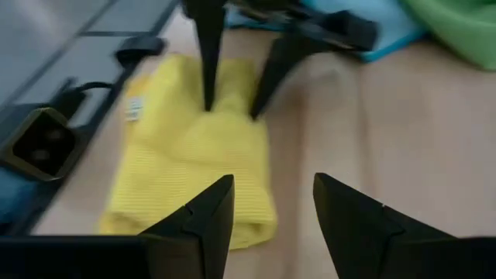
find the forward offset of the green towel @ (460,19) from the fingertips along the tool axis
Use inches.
5.6 inches.
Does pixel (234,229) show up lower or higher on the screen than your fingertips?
In the picture, pixel (234,229) appears lower than the fingertips.
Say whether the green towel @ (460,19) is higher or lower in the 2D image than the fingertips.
The green towel @ (460,19) is higher in the 2D image.
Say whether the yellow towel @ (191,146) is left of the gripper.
yes
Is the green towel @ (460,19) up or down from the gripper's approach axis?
Move the gripper up.
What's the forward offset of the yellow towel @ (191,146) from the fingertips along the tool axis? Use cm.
Around 7.4 centimetres forward.
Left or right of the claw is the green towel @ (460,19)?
Right.
